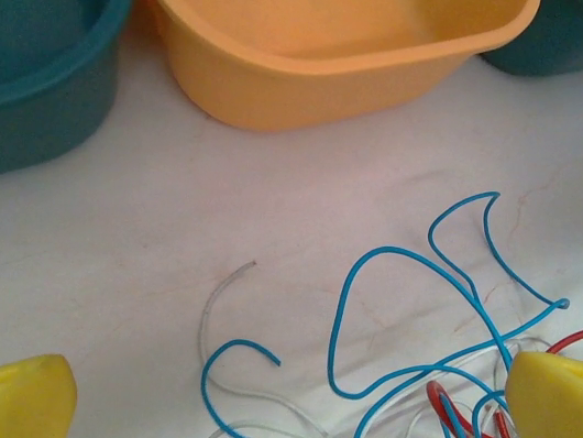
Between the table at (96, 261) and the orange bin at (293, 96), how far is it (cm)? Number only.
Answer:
9.6
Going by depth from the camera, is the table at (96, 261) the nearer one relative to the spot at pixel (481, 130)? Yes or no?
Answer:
yes
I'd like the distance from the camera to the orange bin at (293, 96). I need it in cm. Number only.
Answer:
15.7
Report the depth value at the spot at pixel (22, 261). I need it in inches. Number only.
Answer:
6.1
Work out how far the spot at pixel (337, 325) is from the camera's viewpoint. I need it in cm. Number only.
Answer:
18.0
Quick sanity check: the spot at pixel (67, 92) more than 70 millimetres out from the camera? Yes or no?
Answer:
yes
